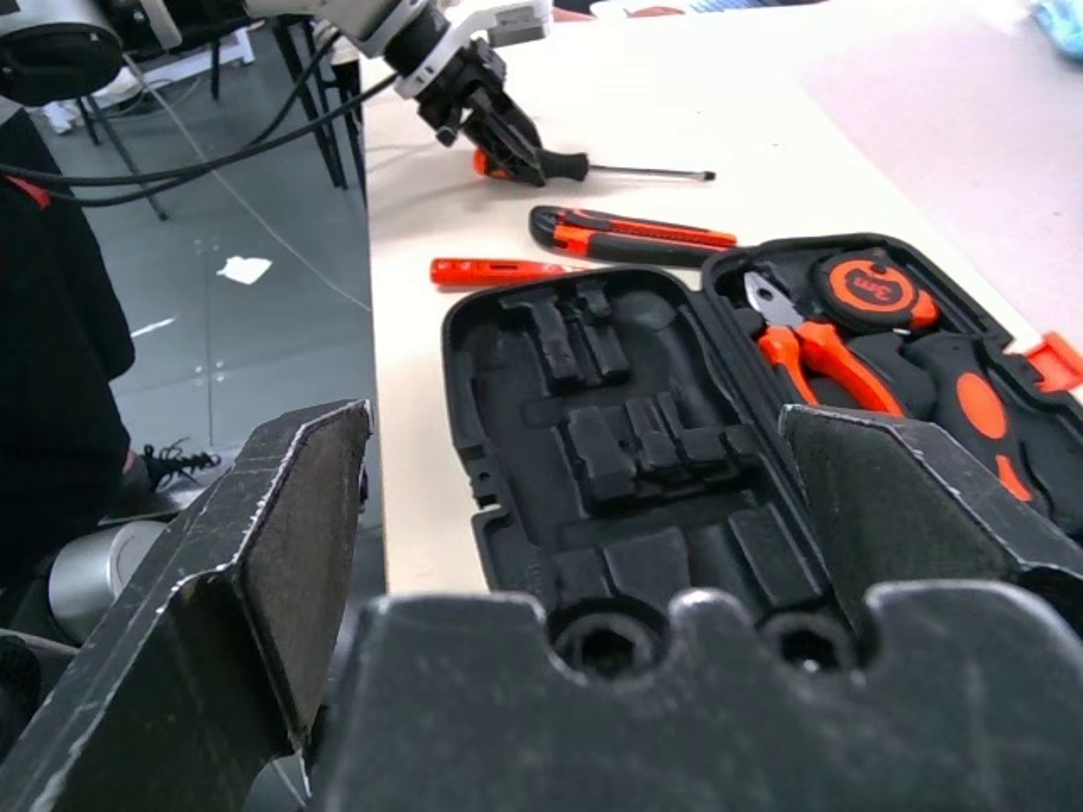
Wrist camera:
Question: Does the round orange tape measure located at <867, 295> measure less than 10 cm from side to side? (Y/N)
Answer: Y

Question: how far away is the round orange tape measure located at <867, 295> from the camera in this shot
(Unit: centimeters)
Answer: 36.5

